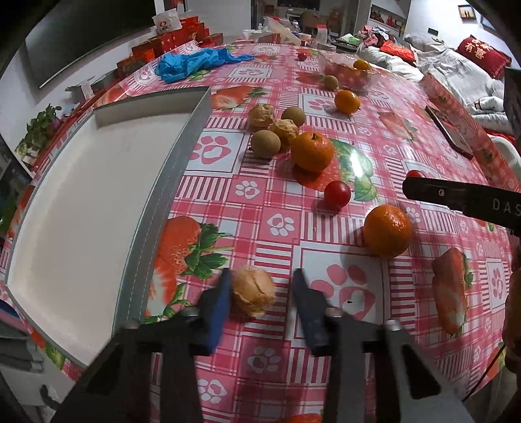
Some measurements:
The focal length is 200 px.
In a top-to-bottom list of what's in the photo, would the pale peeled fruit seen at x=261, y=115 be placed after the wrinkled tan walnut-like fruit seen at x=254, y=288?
No.

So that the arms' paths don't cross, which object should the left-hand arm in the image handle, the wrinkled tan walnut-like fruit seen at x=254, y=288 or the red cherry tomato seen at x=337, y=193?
The wrinkled tan walnut-like fruit.

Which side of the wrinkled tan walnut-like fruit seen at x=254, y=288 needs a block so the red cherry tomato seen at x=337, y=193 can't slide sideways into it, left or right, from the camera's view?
Right.

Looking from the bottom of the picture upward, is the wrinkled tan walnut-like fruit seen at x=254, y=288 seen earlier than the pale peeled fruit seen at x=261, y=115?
Yes.

